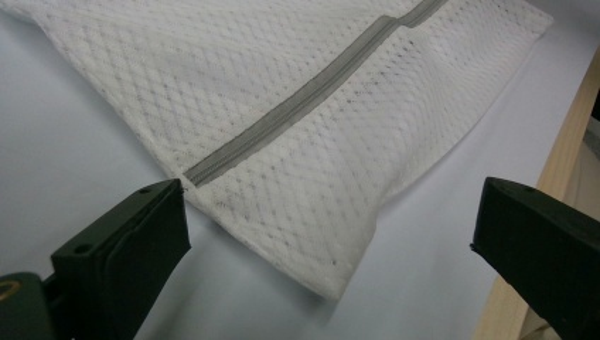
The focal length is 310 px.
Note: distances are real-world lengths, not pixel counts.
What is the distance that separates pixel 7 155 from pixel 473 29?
295 mm

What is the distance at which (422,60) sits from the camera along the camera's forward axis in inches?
7.87

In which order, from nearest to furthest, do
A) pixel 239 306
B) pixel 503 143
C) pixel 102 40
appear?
pixel 239 306, pixel 102 40, pixel 503 143

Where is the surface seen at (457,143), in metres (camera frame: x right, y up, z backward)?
(0.093, 0.016, -0.182)

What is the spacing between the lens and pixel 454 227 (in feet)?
0.508

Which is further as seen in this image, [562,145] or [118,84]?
[562,145]

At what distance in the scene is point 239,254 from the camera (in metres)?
0.126

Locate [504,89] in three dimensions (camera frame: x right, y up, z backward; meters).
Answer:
(0.144, 0.057, -0.215)

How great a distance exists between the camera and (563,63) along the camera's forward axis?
0.249 metres

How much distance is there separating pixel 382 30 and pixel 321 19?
4.2 centimetres

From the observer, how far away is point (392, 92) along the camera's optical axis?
0.595 feet

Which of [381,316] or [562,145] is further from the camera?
[562,145]

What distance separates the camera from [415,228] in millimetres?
149

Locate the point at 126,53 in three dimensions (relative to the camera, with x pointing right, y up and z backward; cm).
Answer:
(-8.7, 5.8, -15.2)

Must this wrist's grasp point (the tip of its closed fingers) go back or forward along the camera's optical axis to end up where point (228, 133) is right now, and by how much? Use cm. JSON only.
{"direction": "forward", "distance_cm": 3.5}

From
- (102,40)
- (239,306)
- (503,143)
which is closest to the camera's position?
(239,306)

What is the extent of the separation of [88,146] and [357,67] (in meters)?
0.147

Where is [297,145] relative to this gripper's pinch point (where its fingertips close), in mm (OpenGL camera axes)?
(-11, 20, -40)

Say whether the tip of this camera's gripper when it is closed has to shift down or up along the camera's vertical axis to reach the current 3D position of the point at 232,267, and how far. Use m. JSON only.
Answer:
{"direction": "down", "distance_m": 0.031}

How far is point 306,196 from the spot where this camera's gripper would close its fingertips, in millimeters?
29

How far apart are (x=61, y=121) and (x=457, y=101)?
8.61 inches

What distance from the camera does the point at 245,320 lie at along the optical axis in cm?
11.5

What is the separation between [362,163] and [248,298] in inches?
3.22

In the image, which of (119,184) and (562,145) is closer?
(119,184)

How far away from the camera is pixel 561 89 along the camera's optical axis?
23.2 centimetres

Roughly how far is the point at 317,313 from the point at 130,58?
148mm

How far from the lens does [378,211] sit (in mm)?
149
